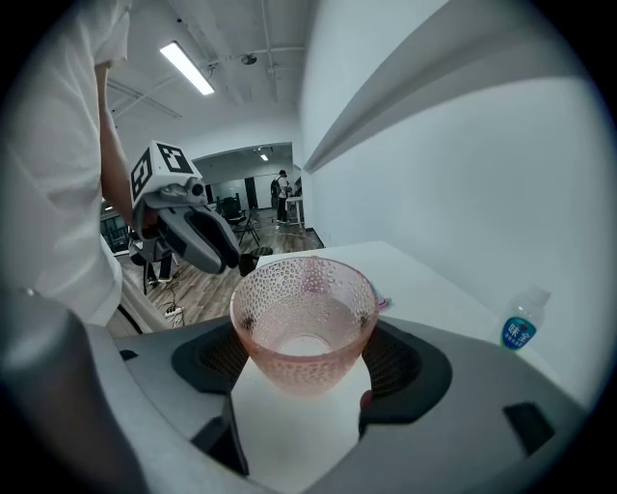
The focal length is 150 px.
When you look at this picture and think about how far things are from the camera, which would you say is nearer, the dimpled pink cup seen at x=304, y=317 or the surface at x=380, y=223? The dimpled pink cup seen at x=304, y=317 is closer.
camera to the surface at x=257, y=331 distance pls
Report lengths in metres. Roughly 0.091 m from the viewpoint.
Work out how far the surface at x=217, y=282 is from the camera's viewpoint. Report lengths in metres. 1.810 m from the camera.
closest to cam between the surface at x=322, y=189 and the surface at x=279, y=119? The surface at x=322, y=189 is nearer the lens.
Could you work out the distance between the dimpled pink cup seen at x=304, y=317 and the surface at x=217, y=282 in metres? Just about 2.149 m.
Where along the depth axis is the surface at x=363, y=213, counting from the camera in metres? Roughly 0.985 m.
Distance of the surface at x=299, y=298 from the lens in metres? Depth: 0.103 m.
